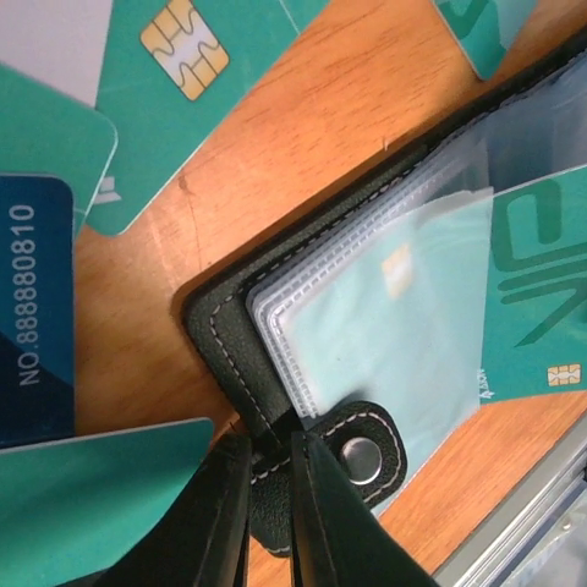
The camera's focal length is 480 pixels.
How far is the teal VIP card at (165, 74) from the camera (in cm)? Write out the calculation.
Real size ≈ 1.9 cm
Endpoints: (110, 25), (219, 122)
Apparent size = √((219 - 110)² + (122 - 25)²) = 146 px
Depth = focal length × real size / apparent size = 480 × 1.9 / 146 = 6.2 cm
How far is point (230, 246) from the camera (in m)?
0.082
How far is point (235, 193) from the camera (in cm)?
7.8
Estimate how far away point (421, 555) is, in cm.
21.2
